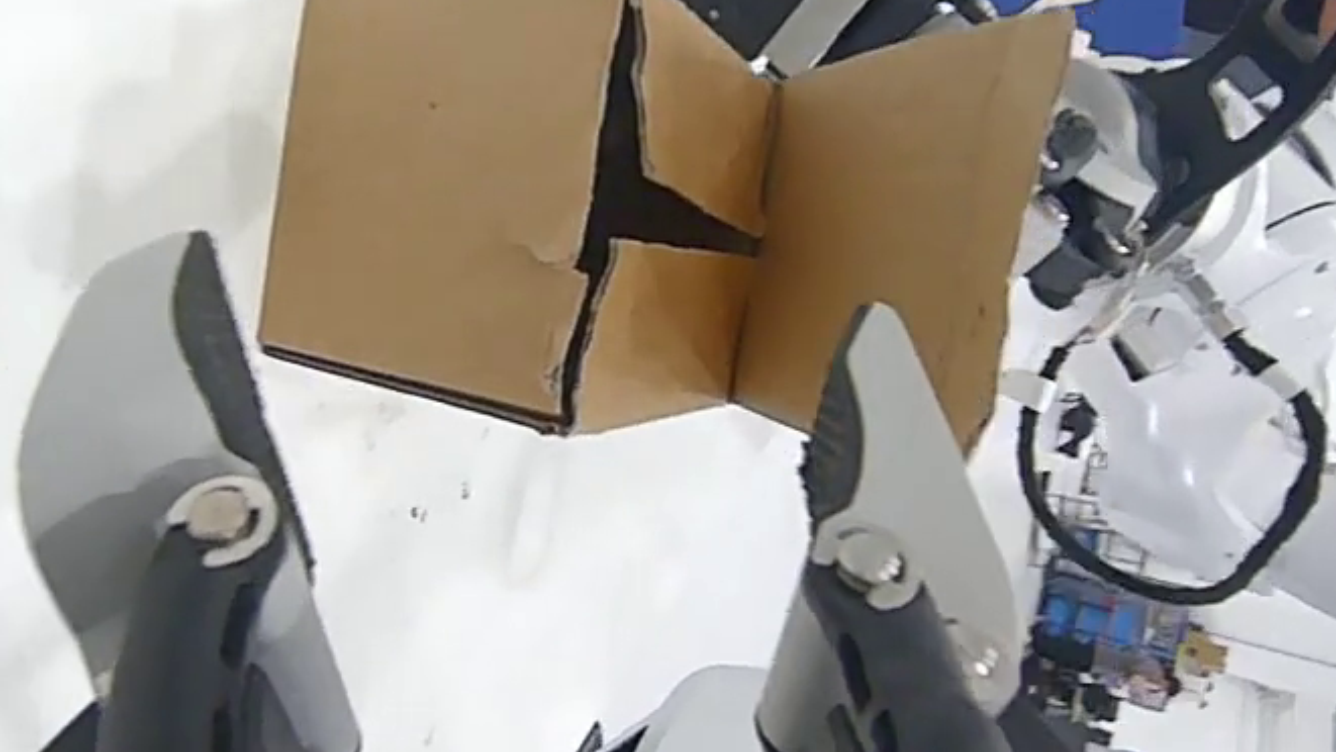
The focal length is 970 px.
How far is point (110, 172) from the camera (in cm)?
17.7
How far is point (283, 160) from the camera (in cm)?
20.9
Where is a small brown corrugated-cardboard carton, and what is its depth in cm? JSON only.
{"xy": [550, 205], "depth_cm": 17.0}
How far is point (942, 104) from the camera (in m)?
0.169
